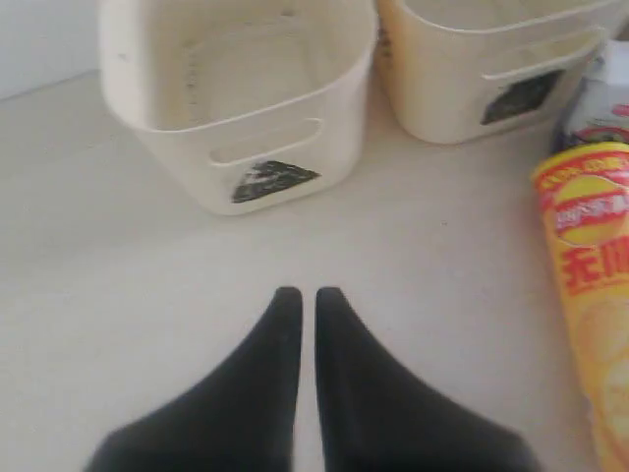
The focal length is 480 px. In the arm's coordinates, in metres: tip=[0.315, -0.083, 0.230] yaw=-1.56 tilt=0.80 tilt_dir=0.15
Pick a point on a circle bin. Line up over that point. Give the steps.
Circle bin: pixel (243, 92)
Going straight down, the gripper lands at: (365, 407)
Gap right in the image ≈ -0.112 m
Gap up in the image ≈ 0.301 m
Image right, in the arm's axes = (cos(yaw), sin(yaw)) = (cos(-1.56), sin(-1.56)) = (0.011, -1.000)
Image up, in the arm's axes = (-sin(yaw), cos(yaw)) = (1.000, 0.011)
Move = gap right × image right + gap up × image up = -0.112 × (0.011, -1.000) + 0.301 × (1.000, 0.011) = (0.300, 0.115) m
Target = tip + move = (0.315, -0.083) + (0.300, 0.115) = (0.615, 0.032) m
Length of the move = √(0.300² + 0.115²) = 0.321 m
Lined up to begin with (within 0.02 m)? 0.321 ≥ 0.02, so no
